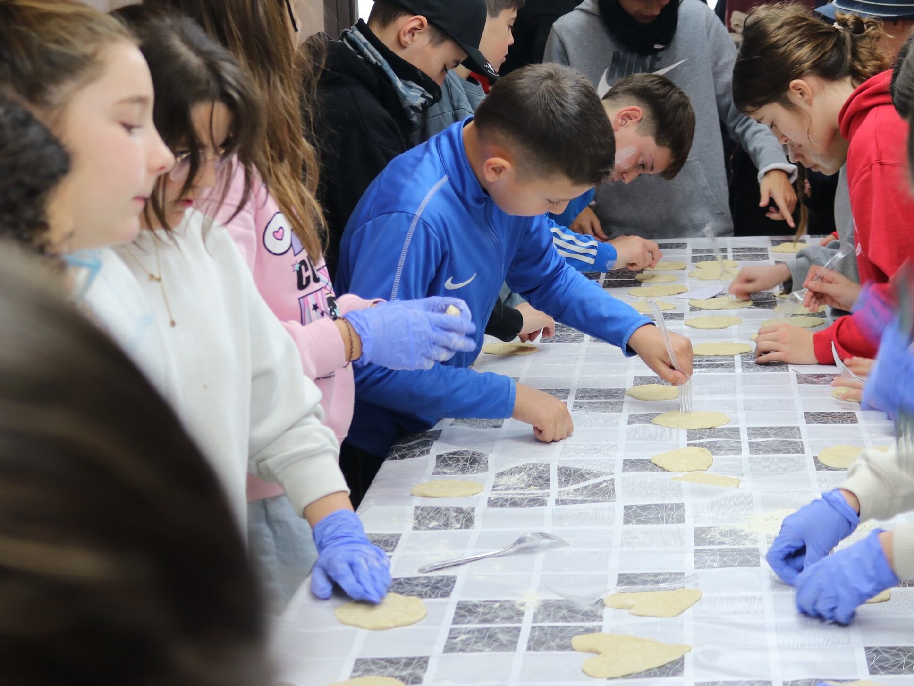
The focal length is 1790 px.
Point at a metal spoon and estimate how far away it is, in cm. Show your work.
Pixel: (494, 551)
Opposite edges: (419, 571), (566, 540)
Span in pixels = sqrt((566 - 419)^2 + (571 - 540)^2) = 150 px
Physical span ≈ 15.0 cm
Depth = focal length * physical span / span in pixels = 1790 * 15.0 / 150 = 179.0 cm
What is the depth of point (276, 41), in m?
2.06
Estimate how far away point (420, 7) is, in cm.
252.4
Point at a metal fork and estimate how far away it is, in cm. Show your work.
Pixel: (902, 416)
Opposite edges: (905, 263), (909, 471)
Span in pixels = sqrt((909 - 905)^2 + (471 - 263)^2) = 208 px
Physical span ≈ 20.3 cm
Depth = focal length * physical span / span in pixels = 1790 * 20.3 / 208 = 174.7 cm
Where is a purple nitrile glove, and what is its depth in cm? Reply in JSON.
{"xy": [913, 388], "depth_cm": 173.2}
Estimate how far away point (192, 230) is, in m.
1.75
